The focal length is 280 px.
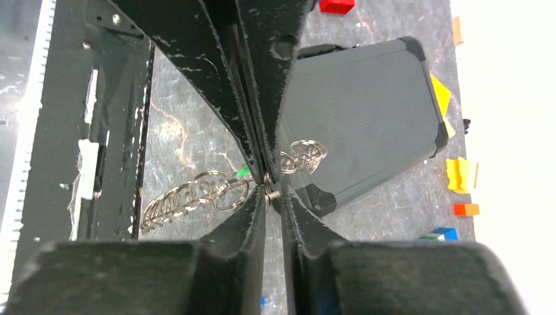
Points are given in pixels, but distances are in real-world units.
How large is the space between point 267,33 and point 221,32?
0.013 meters

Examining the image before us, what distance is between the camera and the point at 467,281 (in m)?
0.031

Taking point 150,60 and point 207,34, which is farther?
point 150,60

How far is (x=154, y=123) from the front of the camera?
39.0cm

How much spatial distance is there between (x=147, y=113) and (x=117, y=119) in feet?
0.123

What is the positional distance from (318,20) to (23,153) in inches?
19.80

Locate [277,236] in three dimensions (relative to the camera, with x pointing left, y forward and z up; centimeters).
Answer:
(-0.2, 44.1, -12.1)

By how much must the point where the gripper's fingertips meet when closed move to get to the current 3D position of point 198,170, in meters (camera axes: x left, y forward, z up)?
(0.110, 0.255, 0.000)

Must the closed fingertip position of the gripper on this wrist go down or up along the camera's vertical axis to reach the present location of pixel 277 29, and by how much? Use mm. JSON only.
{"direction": "up", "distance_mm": 51}

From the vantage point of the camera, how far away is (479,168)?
2.215ft

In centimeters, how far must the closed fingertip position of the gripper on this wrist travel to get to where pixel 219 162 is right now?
28.2

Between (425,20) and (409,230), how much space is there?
510 millimetres

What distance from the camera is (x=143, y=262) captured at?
0.032 meters

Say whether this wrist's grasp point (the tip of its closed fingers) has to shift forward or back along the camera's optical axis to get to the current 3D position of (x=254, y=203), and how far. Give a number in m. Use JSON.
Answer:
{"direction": "back", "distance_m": 0.035}

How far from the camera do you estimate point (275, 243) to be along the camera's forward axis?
0.437 meters

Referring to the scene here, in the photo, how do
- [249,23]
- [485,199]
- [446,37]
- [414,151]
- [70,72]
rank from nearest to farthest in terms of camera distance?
[249,23] < [70,72] < [414,151] < [485,199] < [446,37]

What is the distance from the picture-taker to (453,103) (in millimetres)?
687

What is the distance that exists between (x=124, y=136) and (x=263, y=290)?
29.3 cm

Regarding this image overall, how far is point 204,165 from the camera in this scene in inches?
16.11

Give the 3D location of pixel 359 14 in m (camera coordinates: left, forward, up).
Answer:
(-0.175, 0.594, 0.304)

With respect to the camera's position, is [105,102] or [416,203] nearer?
[105,102]

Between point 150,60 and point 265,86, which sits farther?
point 150,60

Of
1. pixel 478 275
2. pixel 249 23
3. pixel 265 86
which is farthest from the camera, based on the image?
pixel 265 86

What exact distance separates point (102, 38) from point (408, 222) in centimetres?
60.3

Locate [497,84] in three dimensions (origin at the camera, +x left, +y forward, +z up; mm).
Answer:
(-519, 658, 172)

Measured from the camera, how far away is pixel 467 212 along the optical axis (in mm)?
610

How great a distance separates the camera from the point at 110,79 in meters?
0.372
